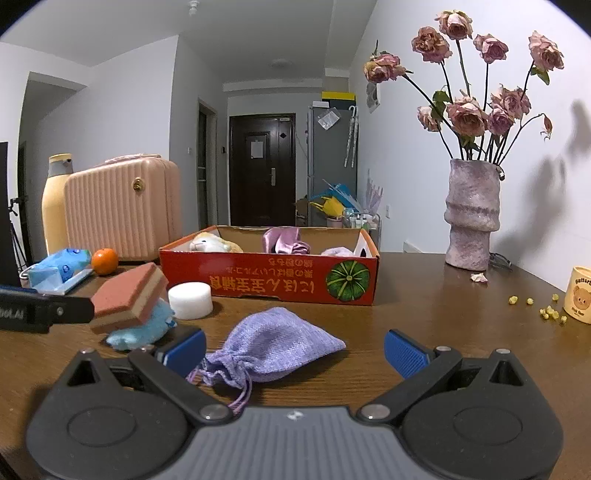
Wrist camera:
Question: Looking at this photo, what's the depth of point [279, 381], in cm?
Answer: 23.0 centimetres

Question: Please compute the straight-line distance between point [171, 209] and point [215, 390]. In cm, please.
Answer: 49.7 centimetres

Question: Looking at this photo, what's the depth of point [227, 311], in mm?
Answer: 358 millimetres

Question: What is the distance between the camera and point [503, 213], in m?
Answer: 0.628 metres

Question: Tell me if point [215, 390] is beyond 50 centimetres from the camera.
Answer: no

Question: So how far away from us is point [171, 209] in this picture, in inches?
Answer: 23.1 inches

